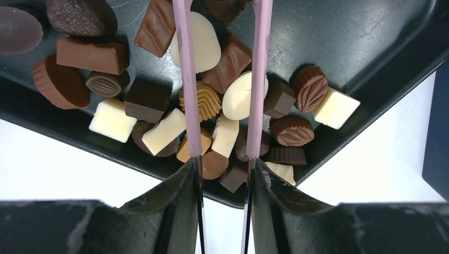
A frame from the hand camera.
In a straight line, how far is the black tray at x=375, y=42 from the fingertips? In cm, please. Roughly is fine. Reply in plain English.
Measured from the fingertips, the black tray at x=375, y=42 is 14 cm away.
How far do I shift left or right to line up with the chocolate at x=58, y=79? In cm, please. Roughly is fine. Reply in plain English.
The lateral shift required before the jaws line up with the chocolate at x=58, y=79 is 10 cm to the left.
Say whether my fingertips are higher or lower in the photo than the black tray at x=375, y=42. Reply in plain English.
The fingertips are lower in the photo.
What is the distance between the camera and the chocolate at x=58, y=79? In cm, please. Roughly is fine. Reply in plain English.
Judging by eye, the chocolate at x=58, y=79 is 14 cm from the camera.
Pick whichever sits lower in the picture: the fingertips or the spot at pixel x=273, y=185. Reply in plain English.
The spot at pixel x=273, y=185 is lower in the picture.
